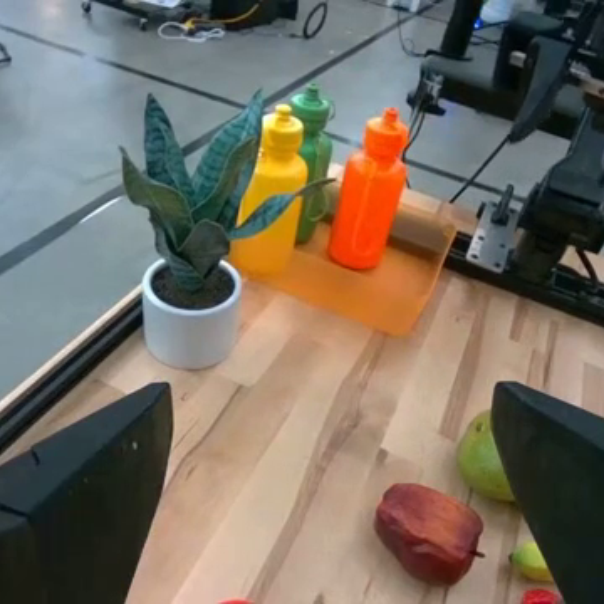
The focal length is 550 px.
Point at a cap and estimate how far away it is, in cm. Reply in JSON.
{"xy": [385, 131], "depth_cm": 59.4}
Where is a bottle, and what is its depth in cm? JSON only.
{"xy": [373, 178], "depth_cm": 61.7}
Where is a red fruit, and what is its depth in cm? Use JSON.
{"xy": [428, 527], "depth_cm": 38.7}
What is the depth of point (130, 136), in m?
2.744
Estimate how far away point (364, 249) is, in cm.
67.3
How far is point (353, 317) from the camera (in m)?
0.631
